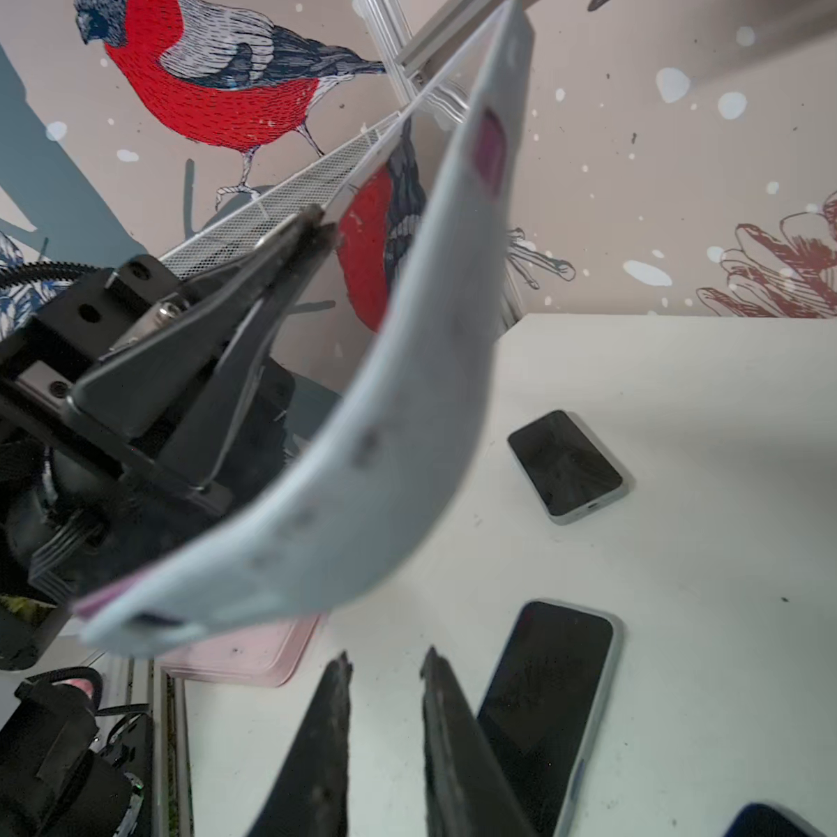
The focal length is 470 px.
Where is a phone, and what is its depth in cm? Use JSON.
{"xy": [544, 702], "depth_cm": 30.9}
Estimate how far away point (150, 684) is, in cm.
55.5
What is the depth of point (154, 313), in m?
0.159
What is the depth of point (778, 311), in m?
0.503
